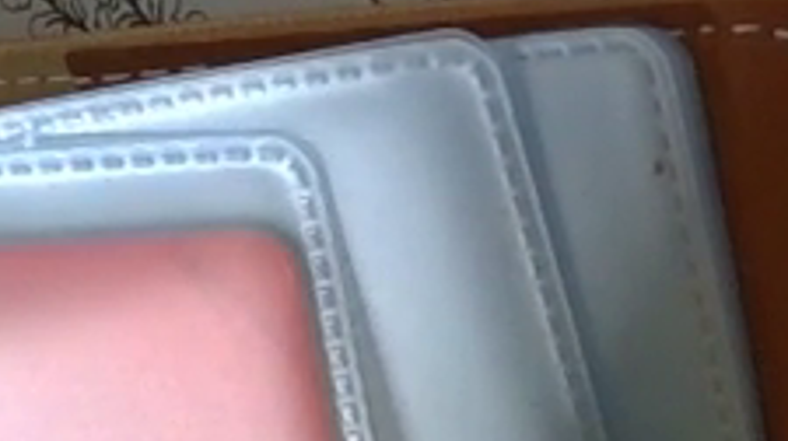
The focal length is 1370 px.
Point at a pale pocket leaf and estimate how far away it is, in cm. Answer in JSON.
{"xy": [590, 295], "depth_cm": 8.4}
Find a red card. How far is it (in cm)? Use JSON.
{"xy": [54, 439], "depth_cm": 9.4}
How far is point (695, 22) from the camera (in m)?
0.081
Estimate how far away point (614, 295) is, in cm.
8.4
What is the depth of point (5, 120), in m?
0.089
